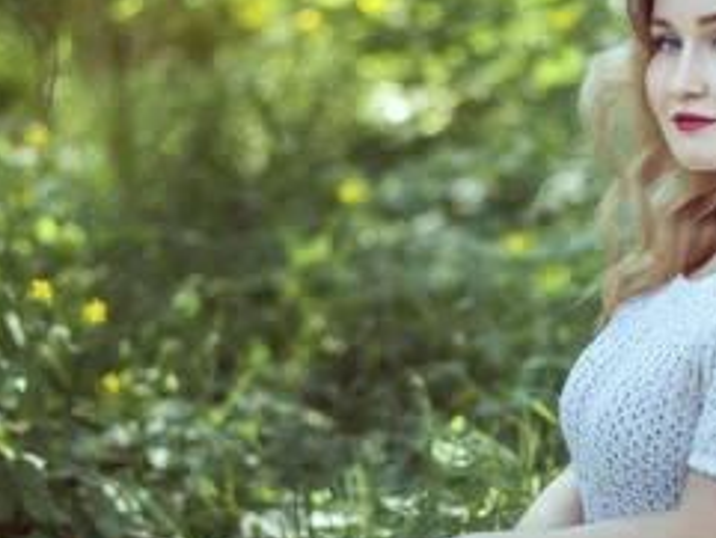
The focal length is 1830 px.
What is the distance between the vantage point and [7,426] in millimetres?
3761

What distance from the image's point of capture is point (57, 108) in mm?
7449

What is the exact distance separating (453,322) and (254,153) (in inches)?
82.3

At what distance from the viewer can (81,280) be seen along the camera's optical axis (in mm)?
5024

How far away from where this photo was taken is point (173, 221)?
19.6 ft

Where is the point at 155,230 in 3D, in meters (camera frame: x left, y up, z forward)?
(0.60, 0.11, 5.54)

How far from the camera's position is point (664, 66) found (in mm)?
2610

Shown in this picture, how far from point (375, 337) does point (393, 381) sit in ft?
0.87

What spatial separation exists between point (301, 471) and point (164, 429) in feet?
1.10

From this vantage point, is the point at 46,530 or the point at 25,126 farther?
the point at 25,126

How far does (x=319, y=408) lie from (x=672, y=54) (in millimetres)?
2284

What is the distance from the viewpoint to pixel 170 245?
558 centimetres

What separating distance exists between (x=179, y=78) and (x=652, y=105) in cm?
485

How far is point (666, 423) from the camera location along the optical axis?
237 centimetres

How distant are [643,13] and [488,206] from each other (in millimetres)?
3504

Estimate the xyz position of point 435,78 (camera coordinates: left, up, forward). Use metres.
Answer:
(-0.31, 0.76, 7.34)

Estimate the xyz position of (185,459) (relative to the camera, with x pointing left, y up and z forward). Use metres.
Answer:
(0.38, -0.42, 4.06)

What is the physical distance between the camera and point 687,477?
90.5 inches

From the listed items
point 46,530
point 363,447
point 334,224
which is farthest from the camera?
point 334,224

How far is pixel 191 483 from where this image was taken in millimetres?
4004

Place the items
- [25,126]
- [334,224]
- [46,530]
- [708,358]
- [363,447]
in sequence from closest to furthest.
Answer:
[708,358] < [46,530] < [363,447] < [334,224] < [25,126]

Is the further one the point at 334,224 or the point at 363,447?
the point at 334,224
